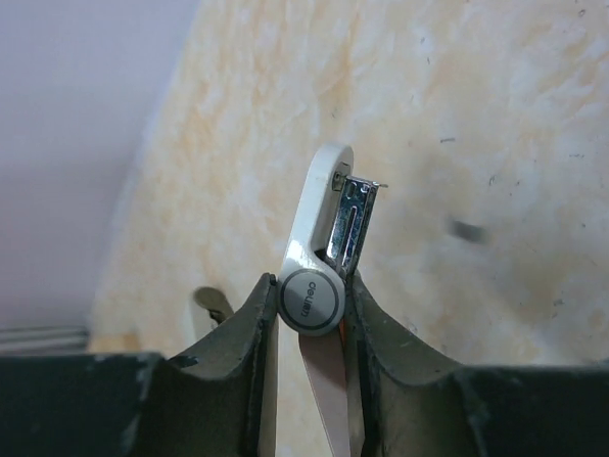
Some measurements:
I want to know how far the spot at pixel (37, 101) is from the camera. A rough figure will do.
I'd say 42 cm.

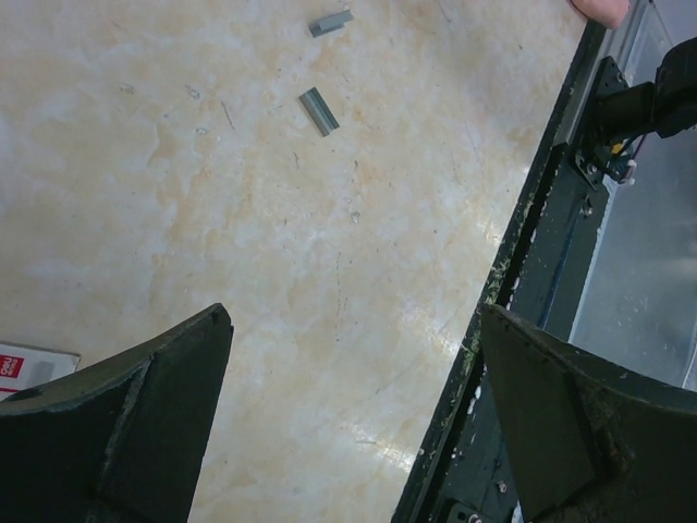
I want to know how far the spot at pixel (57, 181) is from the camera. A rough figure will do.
I'd say 23 cm.

